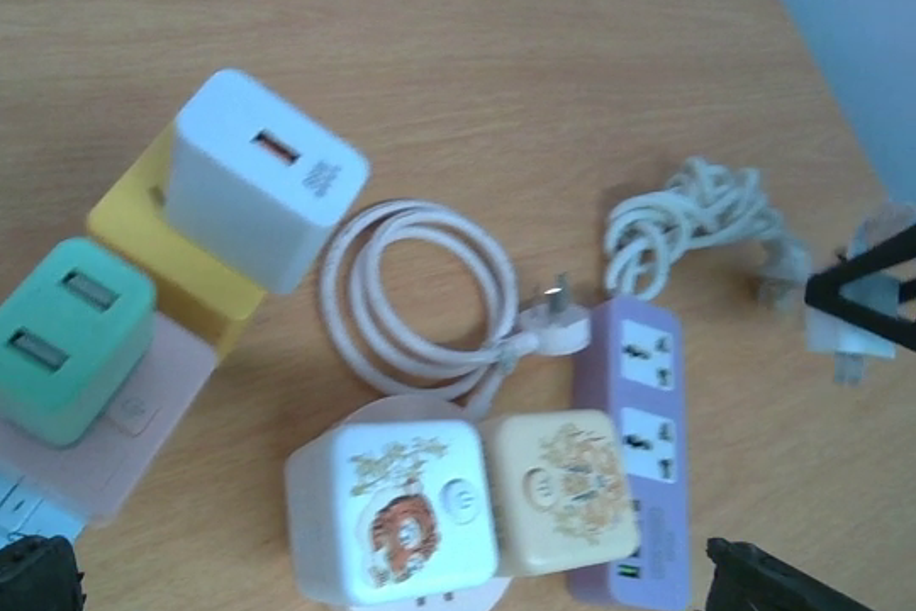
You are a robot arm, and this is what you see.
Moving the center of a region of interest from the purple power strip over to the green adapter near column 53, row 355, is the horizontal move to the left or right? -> left
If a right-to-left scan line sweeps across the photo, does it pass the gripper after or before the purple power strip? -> after
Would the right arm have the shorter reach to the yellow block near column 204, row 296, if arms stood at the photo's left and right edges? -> no
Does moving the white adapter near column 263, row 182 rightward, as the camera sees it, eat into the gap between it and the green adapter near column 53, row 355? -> no
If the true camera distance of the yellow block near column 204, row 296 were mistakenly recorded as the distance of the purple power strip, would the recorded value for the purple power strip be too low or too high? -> too low
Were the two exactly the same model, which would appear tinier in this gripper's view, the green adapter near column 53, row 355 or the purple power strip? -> the purple power strip
